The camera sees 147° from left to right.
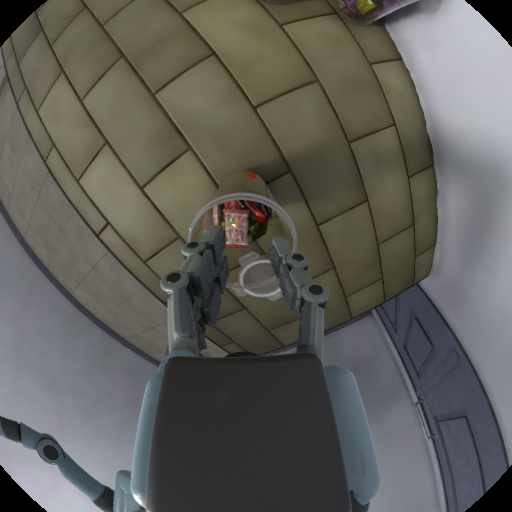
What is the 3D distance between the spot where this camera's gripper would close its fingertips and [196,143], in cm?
18.4

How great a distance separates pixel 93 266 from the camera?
123.3cm

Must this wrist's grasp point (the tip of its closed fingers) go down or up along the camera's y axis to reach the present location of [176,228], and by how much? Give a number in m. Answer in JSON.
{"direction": "up", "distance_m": 0.043}

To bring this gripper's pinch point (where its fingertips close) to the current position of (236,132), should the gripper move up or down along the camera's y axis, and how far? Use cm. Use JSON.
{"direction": "up", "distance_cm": 15.9}

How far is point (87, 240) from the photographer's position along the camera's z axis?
1.10 m

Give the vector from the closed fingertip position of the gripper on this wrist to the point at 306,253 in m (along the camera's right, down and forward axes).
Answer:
(0.093, -0.004, 0.189)

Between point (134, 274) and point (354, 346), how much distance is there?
174.0cm

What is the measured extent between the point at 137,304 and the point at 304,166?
5.670 ft

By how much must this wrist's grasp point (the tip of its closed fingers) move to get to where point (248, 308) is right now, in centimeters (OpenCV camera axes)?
(-1.0, 11.0, 26.0)

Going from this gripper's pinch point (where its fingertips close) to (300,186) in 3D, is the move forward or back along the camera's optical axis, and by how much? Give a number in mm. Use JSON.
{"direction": "forward", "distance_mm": 123}

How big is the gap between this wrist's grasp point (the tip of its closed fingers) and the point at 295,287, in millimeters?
53

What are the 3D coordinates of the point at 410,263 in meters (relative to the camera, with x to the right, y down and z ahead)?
(0.358, 0.017, 0.364)

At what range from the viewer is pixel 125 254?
316 mm

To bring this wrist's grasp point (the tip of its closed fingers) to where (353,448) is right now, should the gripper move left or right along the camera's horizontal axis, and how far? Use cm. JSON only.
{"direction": "right", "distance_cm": 3.0}

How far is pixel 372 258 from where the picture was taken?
13.73 inches

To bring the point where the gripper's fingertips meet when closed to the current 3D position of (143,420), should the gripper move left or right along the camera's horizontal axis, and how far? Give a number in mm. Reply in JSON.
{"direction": "left", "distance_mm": 25}

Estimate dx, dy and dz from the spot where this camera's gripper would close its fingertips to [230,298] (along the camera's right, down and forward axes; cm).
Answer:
(-4.4, 8.5, 24.1)

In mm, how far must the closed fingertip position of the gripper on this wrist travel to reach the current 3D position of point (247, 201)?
63

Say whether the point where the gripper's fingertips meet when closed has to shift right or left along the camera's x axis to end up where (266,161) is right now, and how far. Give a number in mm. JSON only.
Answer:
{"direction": "right", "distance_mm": 20}

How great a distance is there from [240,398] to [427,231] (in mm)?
481
